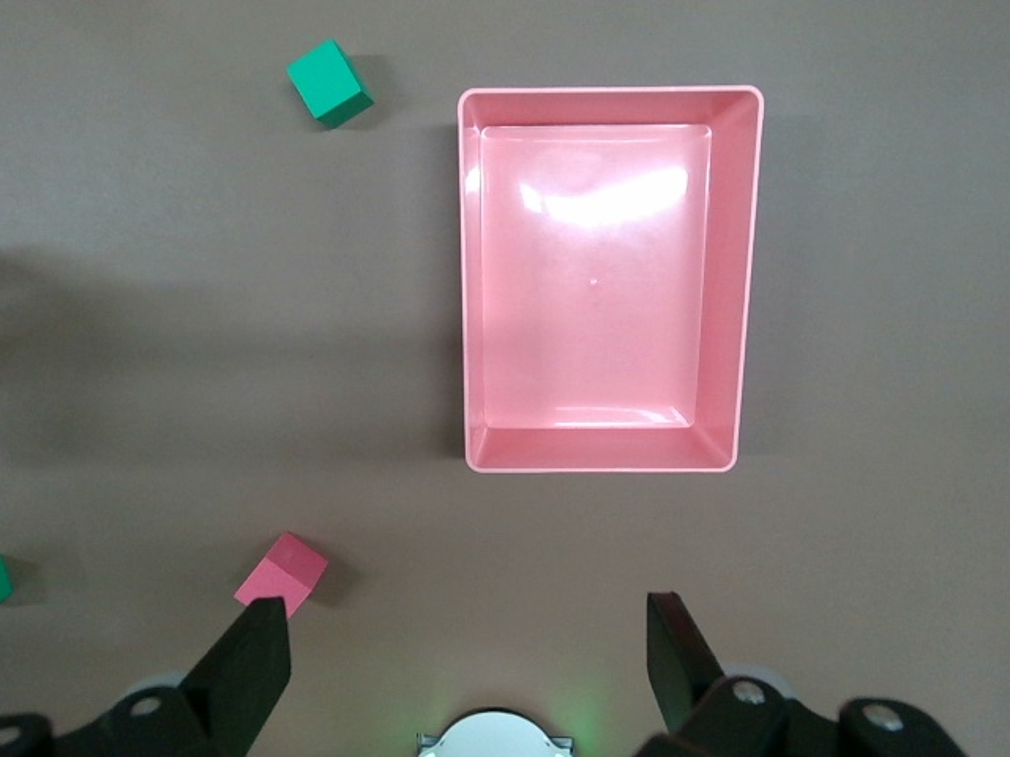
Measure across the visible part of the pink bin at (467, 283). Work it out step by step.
Physical size: about 32.8 cm
Opposite edges: (609, 90), (612, 470)
Size in pixels = sqrt((612 - 609)^2 + (470 - 90)^2) = 380 px
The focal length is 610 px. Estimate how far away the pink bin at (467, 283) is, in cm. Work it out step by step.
Distance from the camera = focal length * physical size / size in pixels = 610 * 32.8 / 380 = 52.7 cm
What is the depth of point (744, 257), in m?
0.51
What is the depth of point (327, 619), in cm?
70.5
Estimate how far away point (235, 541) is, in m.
0.69
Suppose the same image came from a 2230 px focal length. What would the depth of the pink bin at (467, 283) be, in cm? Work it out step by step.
Distance from the camera = focal length * physical size / size in pixels = 2230 * 32.8 / 380 = 192.5 cm
